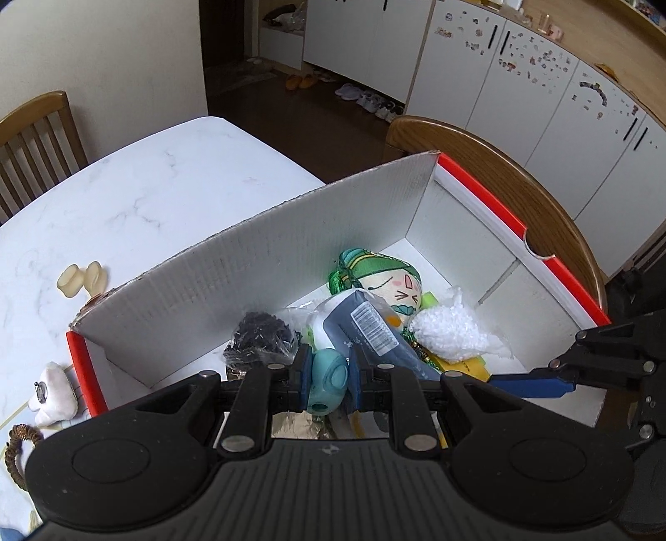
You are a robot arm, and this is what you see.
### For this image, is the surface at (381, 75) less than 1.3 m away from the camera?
No

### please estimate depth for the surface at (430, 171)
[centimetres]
24.1 cm

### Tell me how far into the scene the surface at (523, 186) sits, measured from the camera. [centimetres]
38.1 cm

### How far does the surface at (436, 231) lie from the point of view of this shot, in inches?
10.7 in

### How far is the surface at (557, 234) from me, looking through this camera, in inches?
13.9 in

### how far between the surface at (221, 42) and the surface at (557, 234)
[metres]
2.978 m

